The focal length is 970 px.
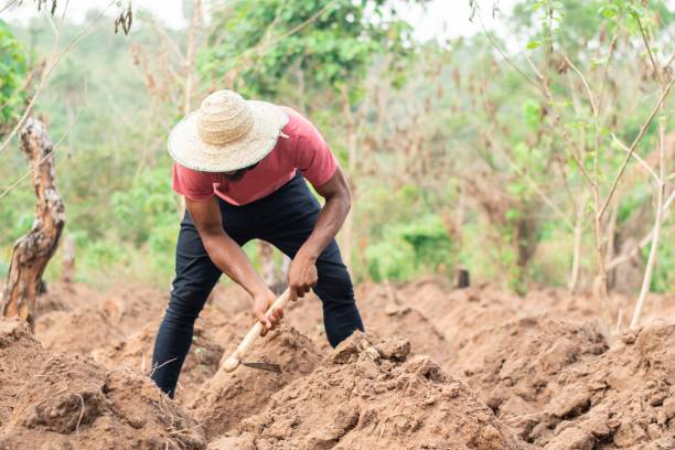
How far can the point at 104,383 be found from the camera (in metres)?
3.31

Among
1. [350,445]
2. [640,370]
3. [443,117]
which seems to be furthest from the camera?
[443,117]

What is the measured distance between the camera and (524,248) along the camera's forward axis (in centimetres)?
1325

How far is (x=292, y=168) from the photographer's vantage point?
13.9 ft

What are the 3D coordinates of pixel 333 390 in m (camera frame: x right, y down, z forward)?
(-0.01, 0.62, 3.63)

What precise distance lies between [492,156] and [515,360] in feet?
27.7

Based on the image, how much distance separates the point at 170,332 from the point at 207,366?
50.0 inches

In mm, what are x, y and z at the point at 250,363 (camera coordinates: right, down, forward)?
(-376, 601, 4195)

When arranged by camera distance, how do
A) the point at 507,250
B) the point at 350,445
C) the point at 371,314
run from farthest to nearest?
the point at 507,250, the point at 371,314, the point at 350,445

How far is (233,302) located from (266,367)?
19.7 feet

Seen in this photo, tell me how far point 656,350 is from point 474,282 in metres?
9.83

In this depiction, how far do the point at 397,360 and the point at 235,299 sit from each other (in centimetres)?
689

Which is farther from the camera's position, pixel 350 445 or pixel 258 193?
pixel 258 193

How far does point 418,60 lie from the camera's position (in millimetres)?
10500

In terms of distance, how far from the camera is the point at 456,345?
712 centimetres

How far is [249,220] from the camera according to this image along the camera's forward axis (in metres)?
4.33

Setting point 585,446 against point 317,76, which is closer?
point 585,446

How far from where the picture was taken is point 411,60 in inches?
413

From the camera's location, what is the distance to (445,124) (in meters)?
18.2

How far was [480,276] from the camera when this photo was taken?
1464cm

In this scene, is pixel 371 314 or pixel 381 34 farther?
pixel 381 34

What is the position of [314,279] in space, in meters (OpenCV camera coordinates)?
(-0.10, 0.23, 4.11)

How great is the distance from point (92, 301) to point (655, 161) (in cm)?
606
